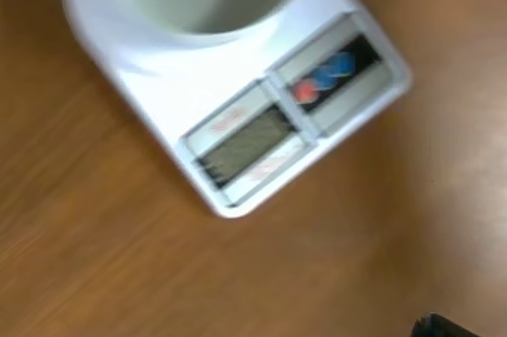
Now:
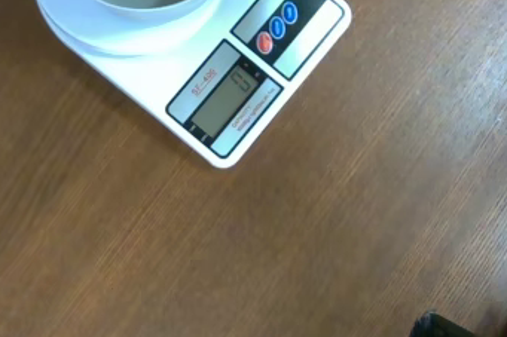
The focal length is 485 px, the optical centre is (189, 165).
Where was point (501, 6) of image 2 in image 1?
out of view
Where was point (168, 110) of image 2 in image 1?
[186, 141]
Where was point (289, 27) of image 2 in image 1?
[337, 79]
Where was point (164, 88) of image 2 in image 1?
[183, 117]
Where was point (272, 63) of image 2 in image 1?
[309, 115]
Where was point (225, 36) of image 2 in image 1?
[262, 75]
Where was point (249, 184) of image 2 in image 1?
[252, 241]
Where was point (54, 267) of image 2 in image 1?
[21, 283]
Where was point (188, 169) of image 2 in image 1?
[188, 210]
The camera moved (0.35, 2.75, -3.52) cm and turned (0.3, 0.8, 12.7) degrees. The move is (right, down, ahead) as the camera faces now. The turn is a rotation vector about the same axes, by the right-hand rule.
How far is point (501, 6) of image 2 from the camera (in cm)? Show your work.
Match in image 1: out of view, so can't triangulate
Depth ≈ 36.1 cm
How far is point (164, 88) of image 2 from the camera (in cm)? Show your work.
Match in image 1: (183, 117)
Lens distortion: small
Corrected for the turn = (183, 117) rotated by (-0.3, -0.8, -12.7) degrees = (166, 123)
Parallax in y = 123 − 88 = 35 px
Pixels from centre = 123 − 165 = -42 px
Depth = (focal length × move down − pixels from centre × move ahead) / parallax = (485 × 2.75 − (-42) × (-3.52)) / 35 = (1333.75 − 147.84) / 35 = 1185.91 / 35 = 33.9 cm
